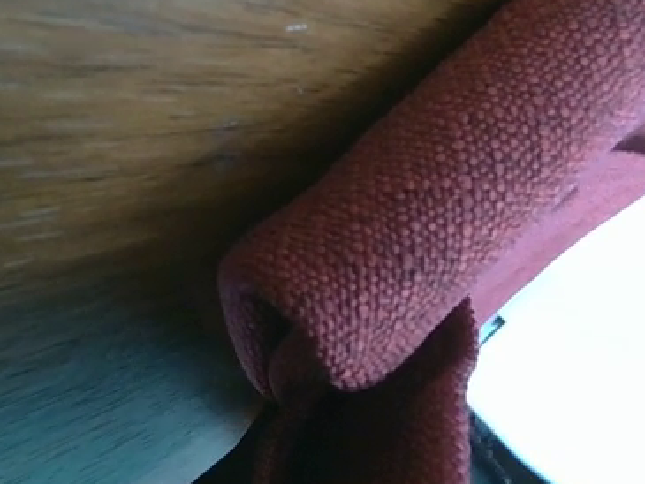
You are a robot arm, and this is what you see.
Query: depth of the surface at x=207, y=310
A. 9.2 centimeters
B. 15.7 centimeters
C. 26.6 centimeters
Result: A
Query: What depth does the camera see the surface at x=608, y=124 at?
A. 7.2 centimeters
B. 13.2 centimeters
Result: A
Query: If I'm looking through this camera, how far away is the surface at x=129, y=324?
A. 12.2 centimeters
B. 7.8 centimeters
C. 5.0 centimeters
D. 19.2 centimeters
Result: B
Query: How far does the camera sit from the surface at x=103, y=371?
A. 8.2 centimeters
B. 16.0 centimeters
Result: A
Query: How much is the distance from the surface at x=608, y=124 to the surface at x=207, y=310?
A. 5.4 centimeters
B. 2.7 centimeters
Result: A
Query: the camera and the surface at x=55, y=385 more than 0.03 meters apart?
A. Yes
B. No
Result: A
